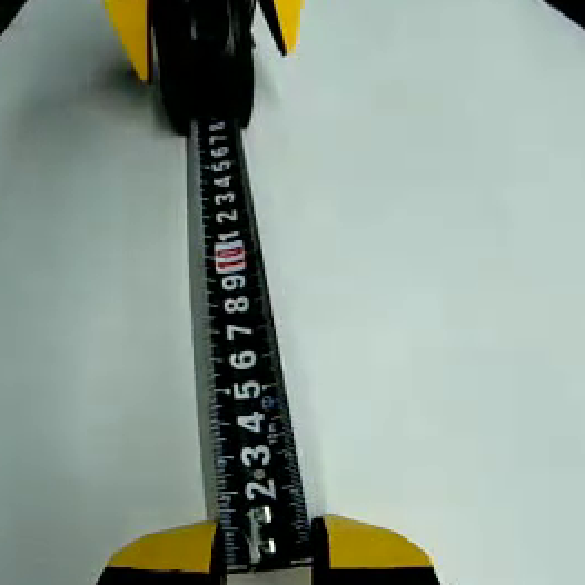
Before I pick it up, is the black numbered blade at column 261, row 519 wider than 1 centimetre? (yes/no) yes
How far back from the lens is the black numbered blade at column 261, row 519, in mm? around 113 millimetres
